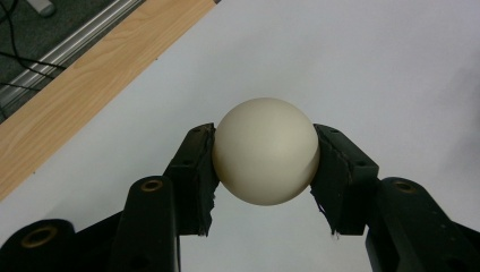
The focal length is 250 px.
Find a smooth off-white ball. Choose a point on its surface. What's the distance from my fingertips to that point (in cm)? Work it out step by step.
Where the fingertips would meet: at (260, 152), depth ≈ 11.4 cm
Smooth off-white ball: at (265, 154), depth ≈ 8.4 cm
Forward = object depth - fingertip depth = 8.4 - 11.4 = -3.0 cm
Right of the fingertips ≈ -0.1 cm
Down from the fingertips ≈ -0.1 cm
Distance = √(forward² + right² + down²) = √((-3.0)² + (-0.1)² + (-0.1)²) = 3.0 cm
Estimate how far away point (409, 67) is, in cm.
31.6
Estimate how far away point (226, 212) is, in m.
0.274
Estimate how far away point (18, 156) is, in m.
0.313
